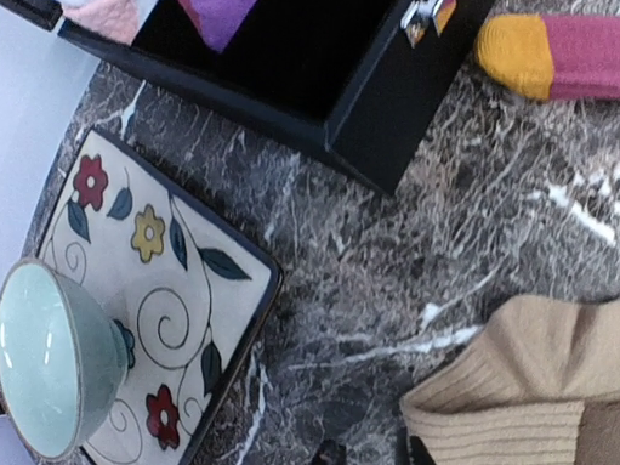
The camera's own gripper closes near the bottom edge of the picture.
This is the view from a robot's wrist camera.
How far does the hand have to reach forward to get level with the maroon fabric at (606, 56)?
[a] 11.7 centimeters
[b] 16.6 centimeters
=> [a] 11.7 centimeters
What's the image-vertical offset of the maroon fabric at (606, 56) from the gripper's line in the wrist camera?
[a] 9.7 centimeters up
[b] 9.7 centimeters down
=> [a] 9.7 centimeters up
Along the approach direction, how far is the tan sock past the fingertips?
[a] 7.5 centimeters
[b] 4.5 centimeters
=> [b] 4.5 centimeters
